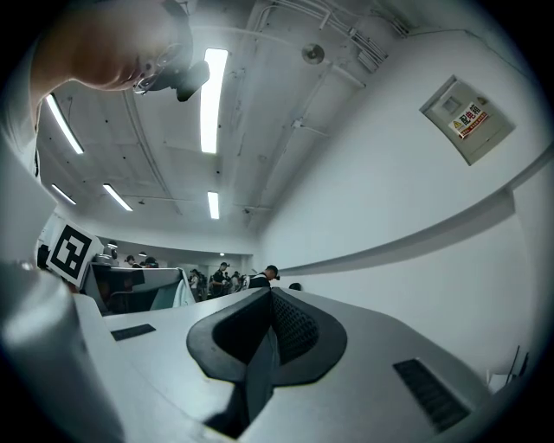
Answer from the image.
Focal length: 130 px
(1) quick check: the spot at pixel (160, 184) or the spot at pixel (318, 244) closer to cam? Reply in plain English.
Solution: The spot at pixel (318, 244) is nearer the lens.
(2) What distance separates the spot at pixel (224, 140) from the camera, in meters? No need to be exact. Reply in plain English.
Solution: I'd say 1.9 meters.
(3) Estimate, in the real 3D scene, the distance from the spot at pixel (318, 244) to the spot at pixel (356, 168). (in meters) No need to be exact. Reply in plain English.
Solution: They're about 1.0 meters apart.
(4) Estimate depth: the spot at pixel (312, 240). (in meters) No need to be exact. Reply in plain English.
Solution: Looks like 1.7 meters.
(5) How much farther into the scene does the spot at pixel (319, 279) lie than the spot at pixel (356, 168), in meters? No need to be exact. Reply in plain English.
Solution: Just about 0.6 meters.
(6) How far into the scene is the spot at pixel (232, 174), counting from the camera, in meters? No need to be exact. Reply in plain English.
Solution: That's 2.6 meters.
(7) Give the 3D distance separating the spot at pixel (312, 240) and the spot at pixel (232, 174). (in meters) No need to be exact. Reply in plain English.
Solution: ~2.0 meters
